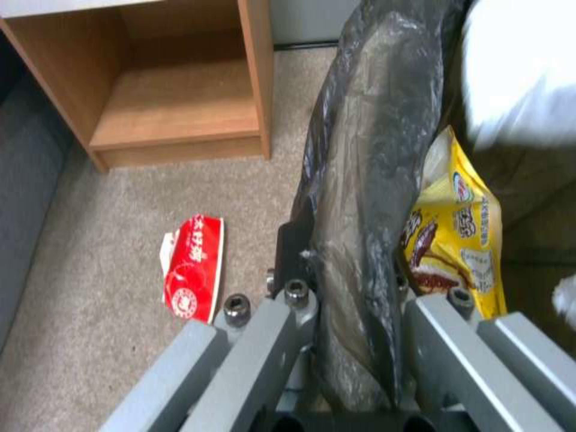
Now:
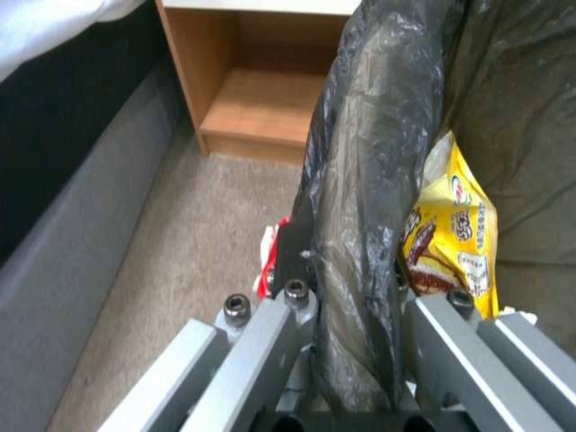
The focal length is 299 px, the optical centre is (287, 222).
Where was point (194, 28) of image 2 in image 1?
[58, 37]
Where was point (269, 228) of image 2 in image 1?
[168, 235]
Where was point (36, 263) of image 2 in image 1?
out of view
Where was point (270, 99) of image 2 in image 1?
[165, 98]
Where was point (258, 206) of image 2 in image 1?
[165, 212]
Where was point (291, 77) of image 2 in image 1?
[187, 69]
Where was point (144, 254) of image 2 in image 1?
[42, 297]
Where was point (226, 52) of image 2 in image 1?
[111, 56]
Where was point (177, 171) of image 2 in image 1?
[74, 196]
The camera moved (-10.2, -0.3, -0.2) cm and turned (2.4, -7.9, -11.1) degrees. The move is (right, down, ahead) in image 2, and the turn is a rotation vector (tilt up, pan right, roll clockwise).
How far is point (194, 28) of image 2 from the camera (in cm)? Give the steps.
In image 1: (58, 37)
Lens distortion: small, but non-square pixels can throw off triangulation
Estimated depth ≈ 63.7 cm
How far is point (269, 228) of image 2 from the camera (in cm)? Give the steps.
In image 1: (168, 235)
Lens distortion: small
Corrected for the turn = (168, 235) rotated by (-2.4, 7.9, 11.1) degrees = (212, 228)
Disparity in x = 212 - 269 = -57 px
Pixels from centre = 212 - 287 = -75 px
Depth = (focal length × move right - pixels from centre × move ahead) / disparity = (299 × (-10.2) - (-75) × (-0.2)) / (-57) = (-3049.8 - 15) / (-57) = -3064.8 / (-57) = 53.8 cm
